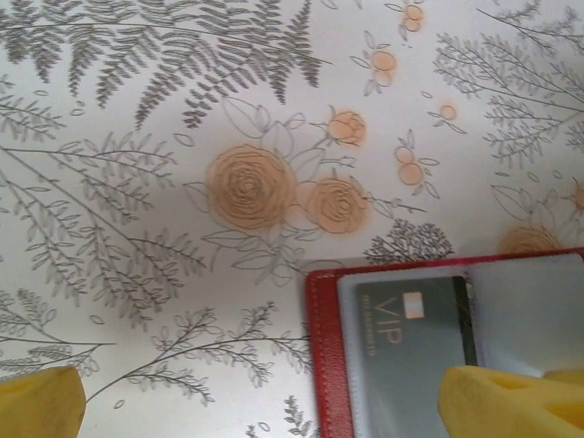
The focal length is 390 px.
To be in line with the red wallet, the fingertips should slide 2 centimetres to the right.
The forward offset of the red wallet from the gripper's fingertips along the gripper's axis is 8 centimetres.
